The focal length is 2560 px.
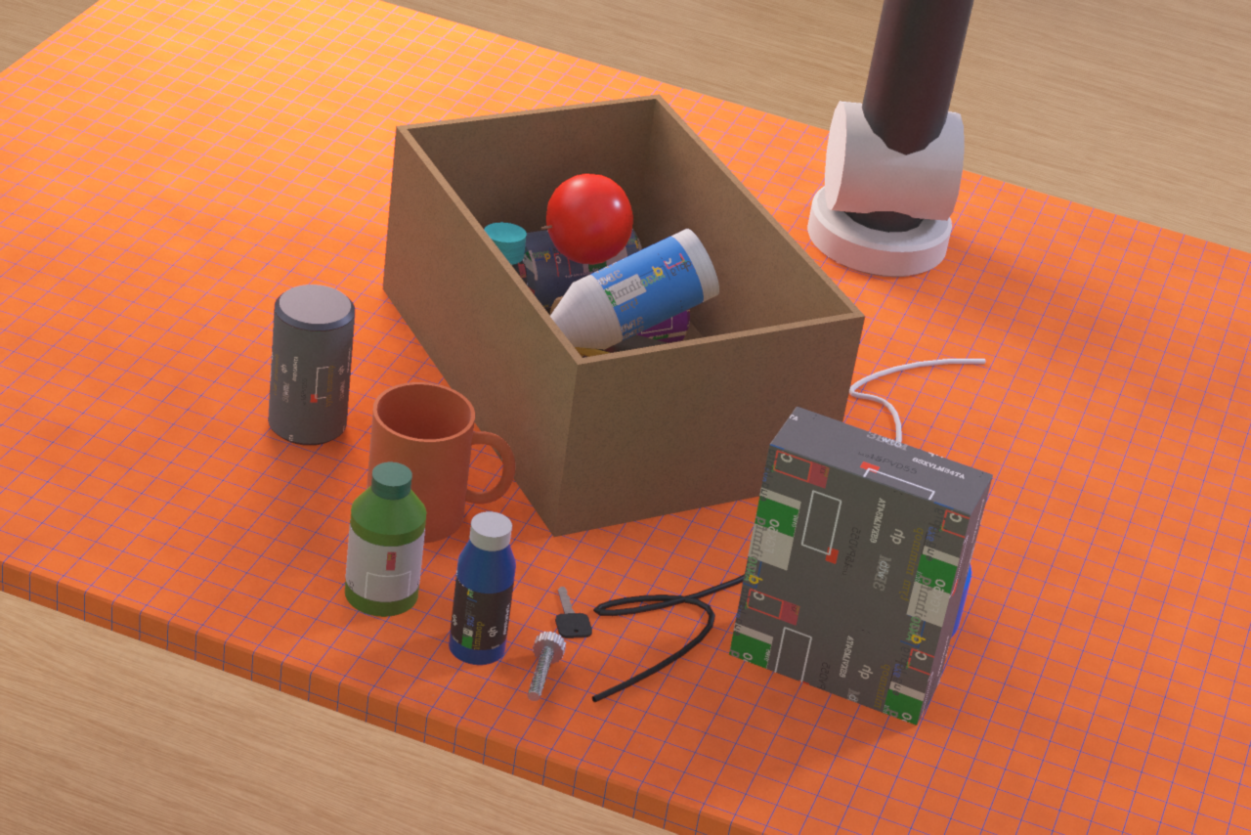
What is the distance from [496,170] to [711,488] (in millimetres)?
387

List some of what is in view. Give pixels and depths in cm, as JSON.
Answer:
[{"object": "key", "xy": [572, 619], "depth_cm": 198.9}, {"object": "box", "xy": [857, 563], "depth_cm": 188.8}]

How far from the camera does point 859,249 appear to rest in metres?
2.454

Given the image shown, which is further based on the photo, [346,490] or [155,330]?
[155,330]

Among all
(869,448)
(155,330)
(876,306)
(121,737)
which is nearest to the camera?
(869,448)

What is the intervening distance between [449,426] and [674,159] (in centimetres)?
40.4

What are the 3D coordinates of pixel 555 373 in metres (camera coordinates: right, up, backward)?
(-0.055, 0.035, -2.019)

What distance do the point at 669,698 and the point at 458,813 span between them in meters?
1.231

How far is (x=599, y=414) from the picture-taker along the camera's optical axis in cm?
201.8

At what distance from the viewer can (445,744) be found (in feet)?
6.212

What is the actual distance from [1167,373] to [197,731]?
136.4cm

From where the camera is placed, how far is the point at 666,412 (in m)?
2.050

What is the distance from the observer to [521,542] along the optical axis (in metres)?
2.065

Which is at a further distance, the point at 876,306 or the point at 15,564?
the point at 876,306

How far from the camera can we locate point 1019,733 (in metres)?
1.950

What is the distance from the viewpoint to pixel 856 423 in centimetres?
226.1

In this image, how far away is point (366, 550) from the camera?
193.5 cm

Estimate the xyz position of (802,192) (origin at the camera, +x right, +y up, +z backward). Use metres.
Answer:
(0.179, 0.227, -2.584)
